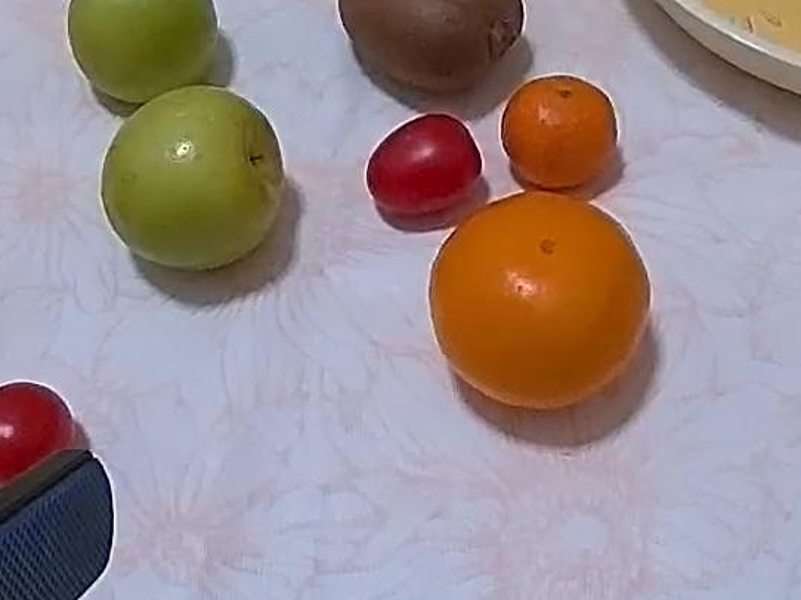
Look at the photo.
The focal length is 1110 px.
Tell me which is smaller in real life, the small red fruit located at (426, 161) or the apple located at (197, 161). small red fruit
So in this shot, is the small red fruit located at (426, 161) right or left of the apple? right
